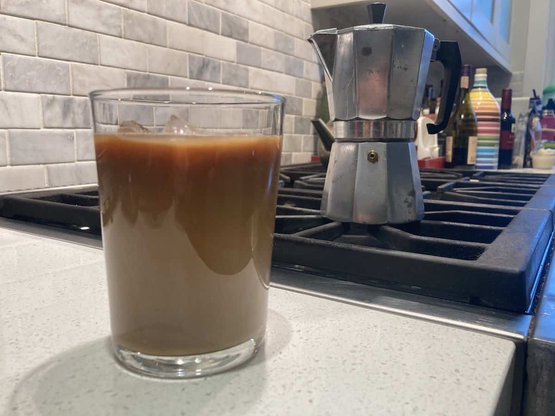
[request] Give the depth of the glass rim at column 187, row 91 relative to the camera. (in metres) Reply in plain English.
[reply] In camera coordinates, the glass rim at column 187, row 91 has a depth of 0.348 metres.
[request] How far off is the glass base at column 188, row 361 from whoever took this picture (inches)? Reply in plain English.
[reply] Measured from the camera, the glass base at column 188, row 361 is 13.7 inches away.
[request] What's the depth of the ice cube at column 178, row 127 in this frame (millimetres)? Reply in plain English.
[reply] The distance from the camera to the ice cube at column 178, row 127 is 343 millimetres.
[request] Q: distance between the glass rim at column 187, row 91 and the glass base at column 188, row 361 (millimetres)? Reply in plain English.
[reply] In the real scene, the glass rim at column 187, row 91 and the glass base at column 188, row 361 are separated by 138 millimetres, point to point.
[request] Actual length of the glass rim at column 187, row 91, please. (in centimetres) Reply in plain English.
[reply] A ruler laid along the glass rim at column 187, row 91 would read about 10.1 centimetres.
